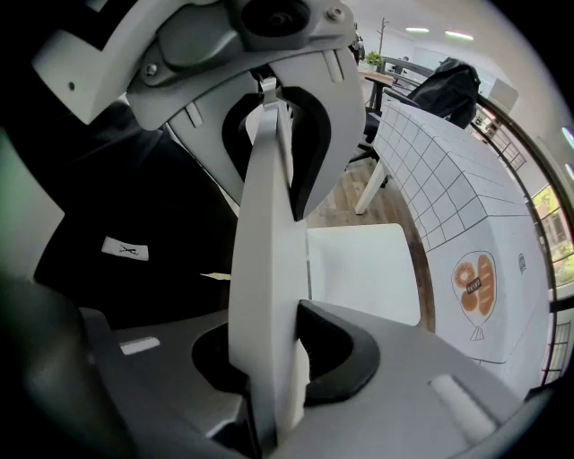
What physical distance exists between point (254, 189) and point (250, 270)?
4.7 cm

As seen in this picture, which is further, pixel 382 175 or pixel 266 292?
pixel 382 175

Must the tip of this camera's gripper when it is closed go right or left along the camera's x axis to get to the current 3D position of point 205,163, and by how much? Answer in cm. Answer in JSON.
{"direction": "left", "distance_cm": 4.9}

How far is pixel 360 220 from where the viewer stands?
112.9 centimetres

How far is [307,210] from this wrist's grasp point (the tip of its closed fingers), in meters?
0.078

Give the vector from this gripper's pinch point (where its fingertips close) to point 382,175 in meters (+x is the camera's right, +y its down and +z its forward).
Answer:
(0.603, -0.405, 0.605)

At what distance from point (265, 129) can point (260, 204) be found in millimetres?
87

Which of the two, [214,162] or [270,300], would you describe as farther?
[214,162]

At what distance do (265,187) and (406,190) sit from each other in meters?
0.678

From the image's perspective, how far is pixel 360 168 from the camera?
4.440 feet

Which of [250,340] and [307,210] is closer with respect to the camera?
[250,340]

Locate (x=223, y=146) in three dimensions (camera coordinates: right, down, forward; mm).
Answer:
(-40, -53, 72)

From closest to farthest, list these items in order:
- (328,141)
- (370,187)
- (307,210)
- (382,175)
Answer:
(328,141) < (307,210) < (382,175) < (370,187)

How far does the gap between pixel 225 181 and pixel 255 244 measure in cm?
6.3

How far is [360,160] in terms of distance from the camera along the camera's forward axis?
139.8cm

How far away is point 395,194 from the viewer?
119.6cm

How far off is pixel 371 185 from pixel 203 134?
1.039m

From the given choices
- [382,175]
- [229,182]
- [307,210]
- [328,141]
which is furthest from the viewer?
[382,175]

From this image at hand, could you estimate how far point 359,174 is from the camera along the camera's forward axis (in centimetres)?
132.5

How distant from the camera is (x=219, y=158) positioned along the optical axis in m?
0.078

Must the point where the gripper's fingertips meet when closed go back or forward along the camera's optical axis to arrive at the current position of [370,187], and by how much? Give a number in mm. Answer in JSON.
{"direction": "forward", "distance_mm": 749}

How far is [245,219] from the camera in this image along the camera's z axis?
6.8 centimetres

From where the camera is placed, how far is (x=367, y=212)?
115.3cm

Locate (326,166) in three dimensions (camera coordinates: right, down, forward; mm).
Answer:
(27, -44, 85)

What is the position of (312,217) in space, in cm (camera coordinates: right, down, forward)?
(22.2, -12.4, 117.7)

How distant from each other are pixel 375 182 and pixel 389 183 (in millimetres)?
753

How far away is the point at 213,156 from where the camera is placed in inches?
3.00
